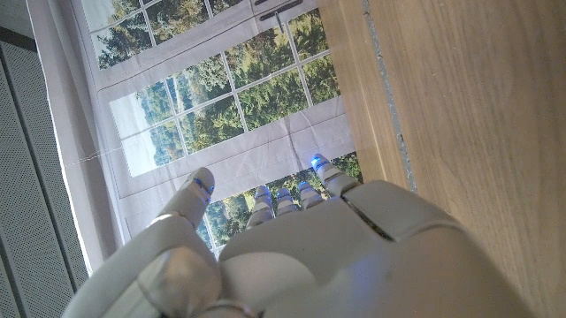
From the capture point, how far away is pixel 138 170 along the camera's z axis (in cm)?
61.3

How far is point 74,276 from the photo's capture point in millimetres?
1027

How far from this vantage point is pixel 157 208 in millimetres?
607

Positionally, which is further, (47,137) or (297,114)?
(47,137)

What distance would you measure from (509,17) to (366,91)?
0.247 meters

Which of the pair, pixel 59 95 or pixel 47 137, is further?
pixel 47 137

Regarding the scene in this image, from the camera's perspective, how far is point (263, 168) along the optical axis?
1.868 ft

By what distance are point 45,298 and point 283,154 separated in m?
1.429

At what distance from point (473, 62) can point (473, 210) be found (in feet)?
0.399

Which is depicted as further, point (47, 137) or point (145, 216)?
point (47, 137)

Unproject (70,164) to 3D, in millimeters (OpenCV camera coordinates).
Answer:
(-638, 3, 607)

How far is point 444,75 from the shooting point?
6.97 inches

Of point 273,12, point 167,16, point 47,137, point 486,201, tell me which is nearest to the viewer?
point 486,201

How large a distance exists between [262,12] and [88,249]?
2.710 ft

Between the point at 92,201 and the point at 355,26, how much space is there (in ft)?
2.698

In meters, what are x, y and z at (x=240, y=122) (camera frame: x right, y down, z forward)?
(-0.111, -0.110, 0.574)

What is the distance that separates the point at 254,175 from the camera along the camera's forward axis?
0.572 meters

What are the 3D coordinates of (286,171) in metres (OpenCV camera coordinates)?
(0.024, 0.021, 0.563)

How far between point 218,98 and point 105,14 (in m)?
0.452

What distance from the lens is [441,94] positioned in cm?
18.6

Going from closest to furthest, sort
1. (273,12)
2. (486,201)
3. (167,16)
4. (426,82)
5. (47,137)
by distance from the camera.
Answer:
(486,201) < (426,82) < (273,12) < (167,16) < (47,137)

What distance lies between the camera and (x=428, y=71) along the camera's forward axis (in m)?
0.195

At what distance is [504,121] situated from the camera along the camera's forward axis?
13.7cm
